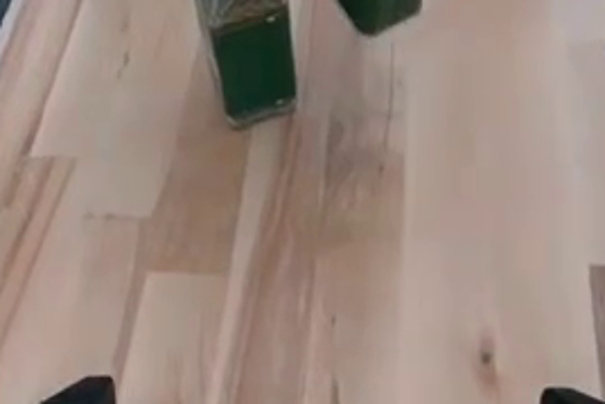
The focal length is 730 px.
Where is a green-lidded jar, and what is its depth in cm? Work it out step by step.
Pixel: (242, 10)
Edges: (202, 23), (286, 8)
Size in pixels = √((286 − 202)² + (23 − 8)²) = 85 px
Actual size ≈ 4.3 cm
Depth = focal length × actual size / size in pixels = 730 × 4.3 / 85 = 36.9 cm
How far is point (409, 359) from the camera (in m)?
0.349
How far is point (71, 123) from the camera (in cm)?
44.6
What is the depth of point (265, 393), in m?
0.348
